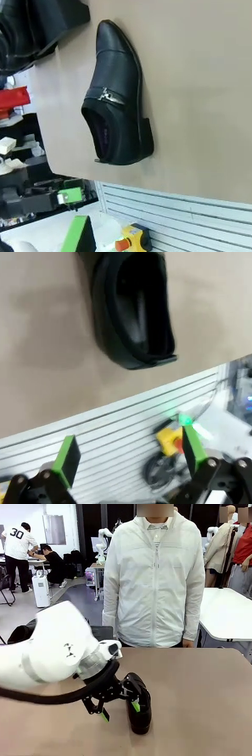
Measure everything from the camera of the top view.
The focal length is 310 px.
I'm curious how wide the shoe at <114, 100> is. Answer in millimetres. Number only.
104
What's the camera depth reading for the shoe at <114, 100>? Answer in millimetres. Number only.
514
